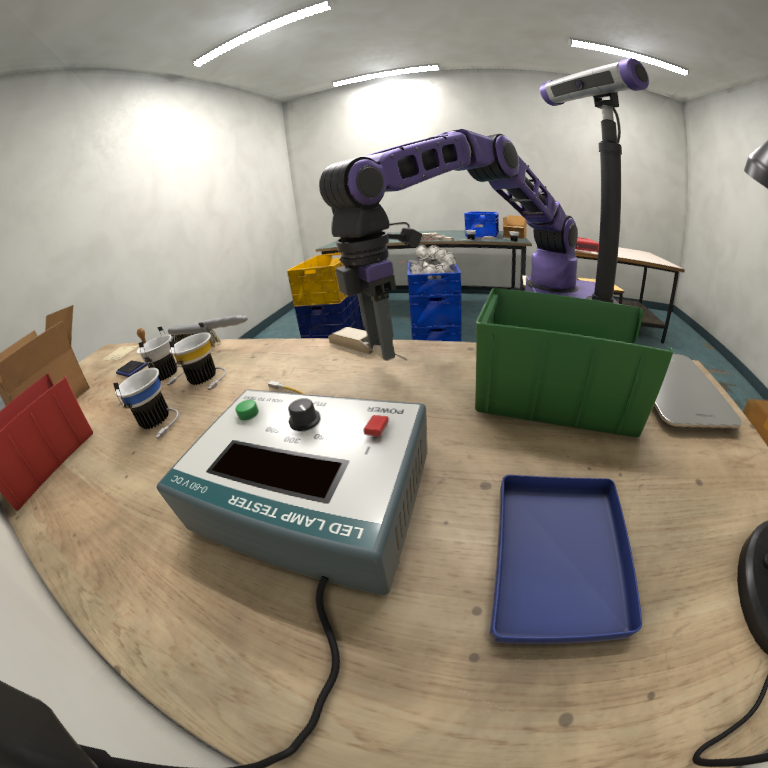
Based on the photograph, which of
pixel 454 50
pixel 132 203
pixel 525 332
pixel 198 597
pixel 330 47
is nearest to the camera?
pixel 198 597

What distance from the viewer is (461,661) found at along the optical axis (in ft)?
0.558

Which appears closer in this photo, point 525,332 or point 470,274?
point 525,332

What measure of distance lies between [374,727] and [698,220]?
179.71 inches

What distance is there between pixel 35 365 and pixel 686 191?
5206mm

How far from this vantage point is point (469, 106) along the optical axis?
2.581 metres

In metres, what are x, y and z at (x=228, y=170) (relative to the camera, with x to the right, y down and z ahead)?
(-1.513, -2.077, 2.482)

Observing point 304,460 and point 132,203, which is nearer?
point 304,460

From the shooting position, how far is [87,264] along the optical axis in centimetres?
140.1

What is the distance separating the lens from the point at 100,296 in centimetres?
154.9

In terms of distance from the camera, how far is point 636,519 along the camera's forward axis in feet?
0.776

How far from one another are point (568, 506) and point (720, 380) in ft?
9.967

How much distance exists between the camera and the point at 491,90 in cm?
240.3

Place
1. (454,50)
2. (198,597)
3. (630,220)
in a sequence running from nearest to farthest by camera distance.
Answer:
1. (198,597)
2. (454,50)
3. (630,220)

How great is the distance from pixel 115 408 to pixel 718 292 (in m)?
4.391

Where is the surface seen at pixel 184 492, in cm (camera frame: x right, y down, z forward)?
(-17.1, 9.3, 23.6)

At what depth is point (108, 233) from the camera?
59.12 inches

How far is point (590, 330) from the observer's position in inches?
16.55

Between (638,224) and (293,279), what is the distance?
379.1cm

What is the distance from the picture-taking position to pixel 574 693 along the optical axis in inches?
4.99

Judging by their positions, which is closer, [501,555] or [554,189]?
[501,555]

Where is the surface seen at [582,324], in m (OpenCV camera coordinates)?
(0.295, -0.088, 0.422)

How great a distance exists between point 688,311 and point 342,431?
444.8cm
